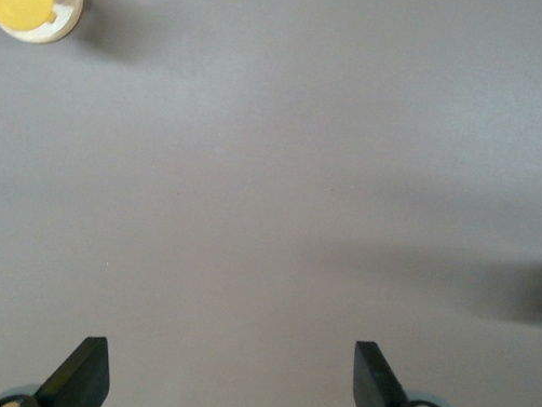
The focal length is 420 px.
Along the viewing direction, how far away is point (x=103, y=362)? Answer in cm.
14.4
Camera-to-point (x=75, y=339) range? Answer in cm.
64.6
Need depth of point (x=216, y=259) from the camera. Answer in cm.
60.9
How distant is point (x=393, y=238) from point (x=24, y=357)? Answer in cm.
60.9
Length of the straight line joining point (x=75, y=339) and point (x=103, y=362)? Answer in cm.
58.3
How far away does point (x=84, y=263) sit from the point where this was shot? Answer in cm.
62.0
Checking: how far is point (x=460, y=70) from my camera right now? Answer in cm.
54.6
Distance between point (x=460, y=70) and point (x=216, y=259) please
Answer in cm.
41.6
